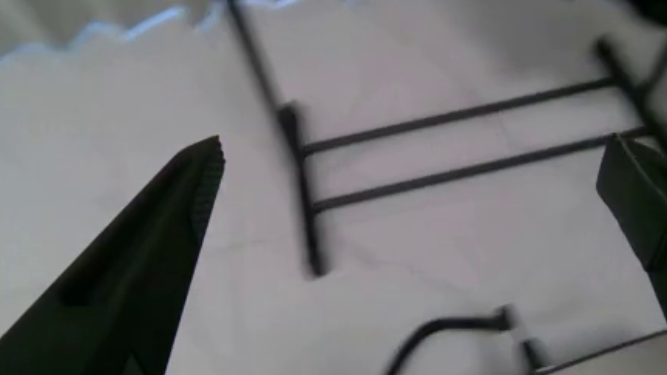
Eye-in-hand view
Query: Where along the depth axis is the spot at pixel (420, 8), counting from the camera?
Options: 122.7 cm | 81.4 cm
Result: 122.7 cm
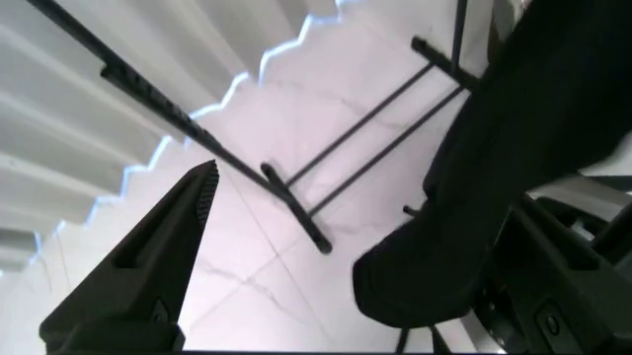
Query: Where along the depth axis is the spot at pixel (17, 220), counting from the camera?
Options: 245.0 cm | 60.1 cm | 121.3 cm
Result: 121.3 cm
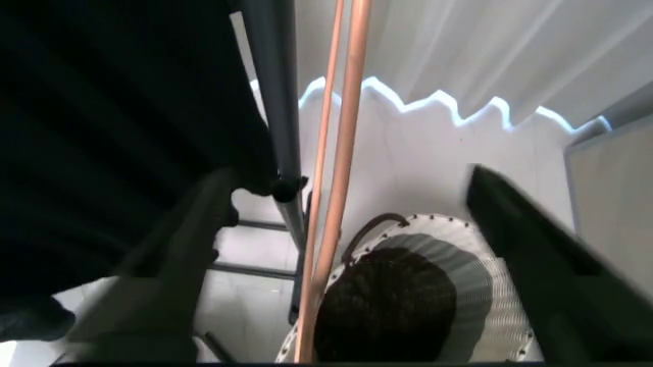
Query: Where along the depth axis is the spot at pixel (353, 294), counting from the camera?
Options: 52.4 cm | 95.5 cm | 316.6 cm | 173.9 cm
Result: 95.5 cm
